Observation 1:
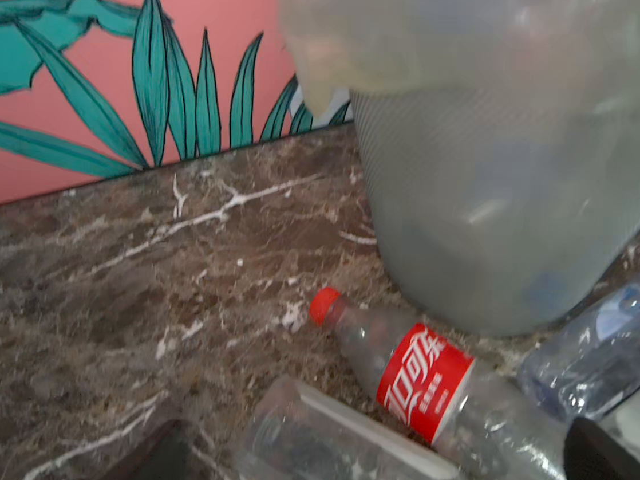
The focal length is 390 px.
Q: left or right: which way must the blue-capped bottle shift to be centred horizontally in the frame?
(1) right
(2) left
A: (2) left
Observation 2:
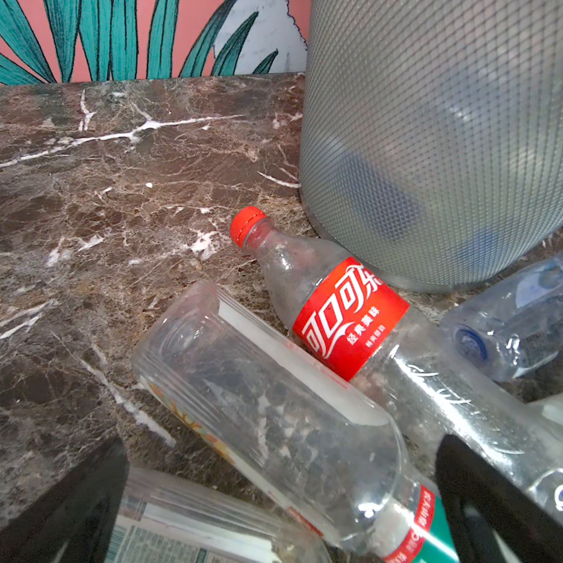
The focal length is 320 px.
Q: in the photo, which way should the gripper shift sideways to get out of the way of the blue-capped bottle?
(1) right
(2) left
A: (2) left
